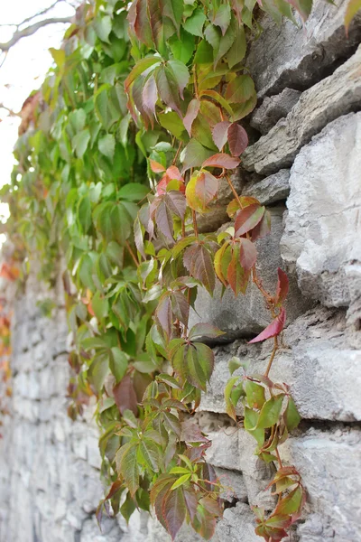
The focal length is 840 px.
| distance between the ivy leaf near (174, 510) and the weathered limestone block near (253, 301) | 0.3 m |
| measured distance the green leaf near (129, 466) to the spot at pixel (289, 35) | 0.7 m |
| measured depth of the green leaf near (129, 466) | 1.3 m |
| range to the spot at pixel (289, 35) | 1.2 m |
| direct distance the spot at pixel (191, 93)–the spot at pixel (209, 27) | 0.1 m |
